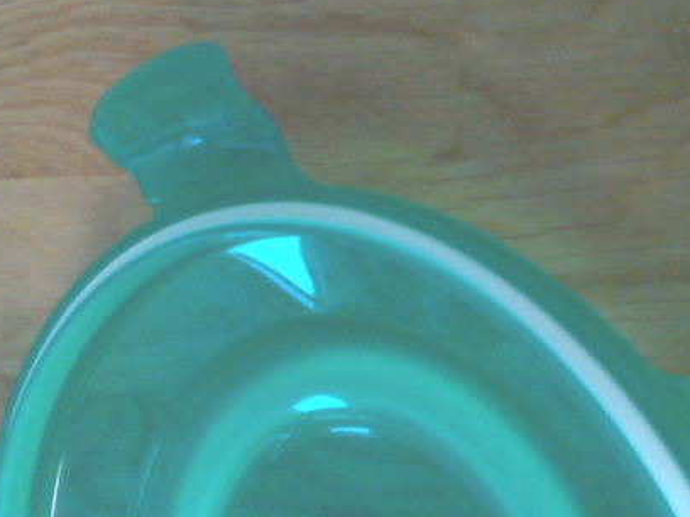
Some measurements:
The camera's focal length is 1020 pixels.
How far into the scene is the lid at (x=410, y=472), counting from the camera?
Approximately 7.0 inches.

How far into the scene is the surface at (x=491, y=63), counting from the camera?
Approximately 6.9 inches.

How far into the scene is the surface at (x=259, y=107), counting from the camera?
Approximately 7.2 inches.

